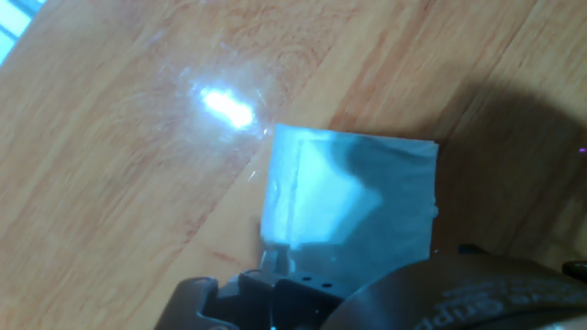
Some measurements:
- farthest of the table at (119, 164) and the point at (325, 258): table at (119, 164)
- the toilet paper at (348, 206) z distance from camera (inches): 7.6
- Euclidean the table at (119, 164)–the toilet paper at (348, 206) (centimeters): 16.7
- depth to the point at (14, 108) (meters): 0.271
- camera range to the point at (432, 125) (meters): 0.285
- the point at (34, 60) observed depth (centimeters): 26.9
